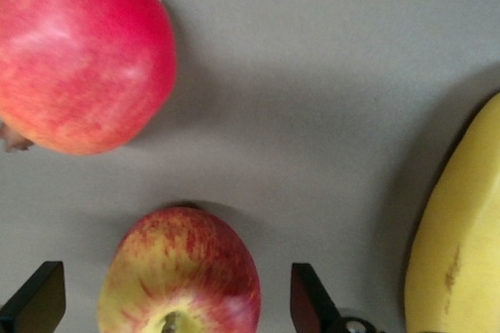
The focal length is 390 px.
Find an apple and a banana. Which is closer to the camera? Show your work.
Apple: pixel (180, 302), depth ≈ 15.1 cm
Banana: pixel (461, 264), depth ≈ 17.1 cm
Depths: 15.1 < 17.1
Closer to the camera: apple
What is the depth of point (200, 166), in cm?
20.4
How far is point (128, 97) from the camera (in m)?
0.134
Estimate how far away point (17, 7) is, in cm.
12.2
